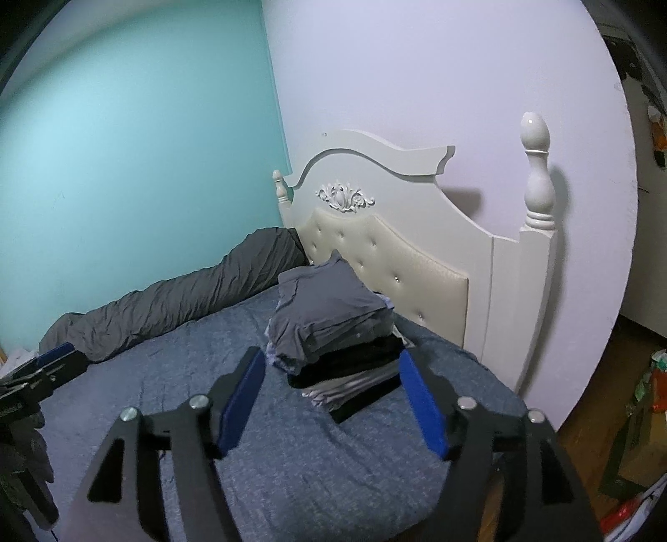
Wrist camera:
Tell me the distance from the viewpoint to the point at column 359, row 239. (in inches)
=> 34.2 in
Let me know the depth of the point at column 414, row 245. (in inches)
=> 26.2 in
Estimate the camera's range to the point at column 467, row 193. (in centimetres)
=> 54.7 cm
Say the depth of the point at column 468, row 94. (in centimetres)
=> 40.3 cm
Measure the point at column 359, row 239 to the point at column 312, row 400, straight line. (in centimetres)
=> 55.9 cm
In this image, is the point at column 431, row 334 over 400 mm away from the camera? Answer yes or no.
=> yes
